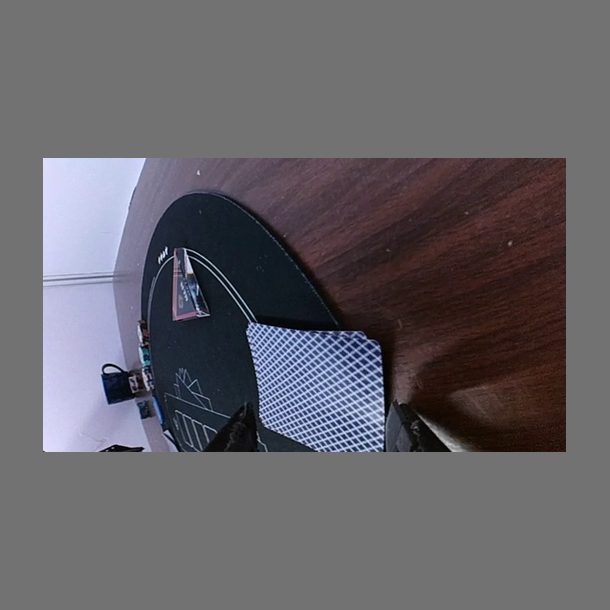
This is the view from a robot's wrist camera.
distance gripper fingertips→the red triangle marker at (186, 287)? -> Around 16.2 centimeters, I'd say.
